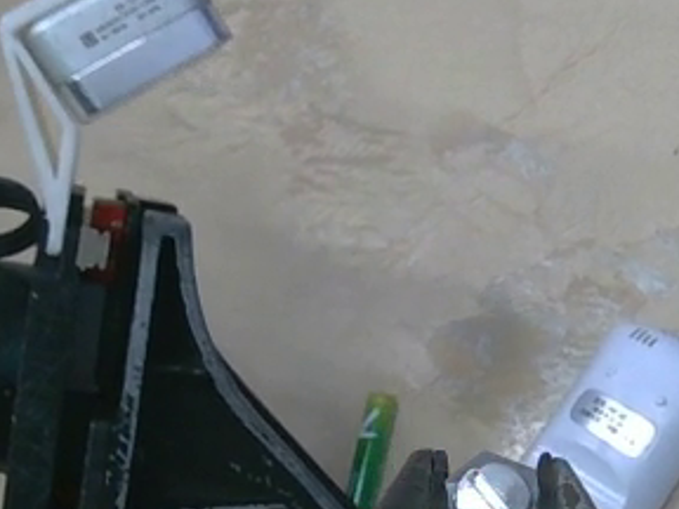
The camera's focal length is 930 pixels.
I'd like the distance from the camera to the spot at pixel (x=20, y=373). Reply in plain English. Close to 235 mm.
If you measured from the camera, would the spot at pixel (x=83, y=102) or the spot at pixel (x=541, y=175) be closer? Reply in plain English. The spot at pixel (x=83, y=102), it seems.
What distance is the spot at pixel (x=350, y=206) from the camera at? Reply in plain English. About 382 mm.
